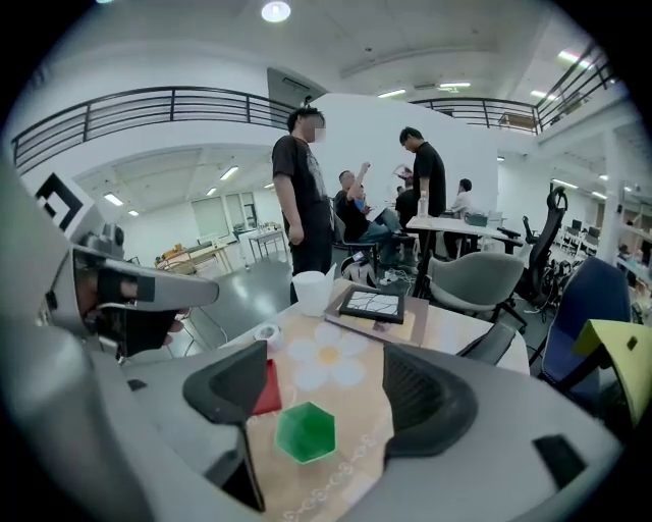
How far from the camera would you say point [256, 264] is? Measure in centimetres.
285.5 cm.
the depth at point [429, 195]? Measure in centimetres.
124.5 cm.
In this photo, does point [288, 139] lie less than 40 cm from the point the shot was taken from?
No.
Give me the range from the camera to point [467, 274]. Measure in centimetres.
49.0 cm.
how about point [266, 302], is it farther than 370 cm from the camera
No.
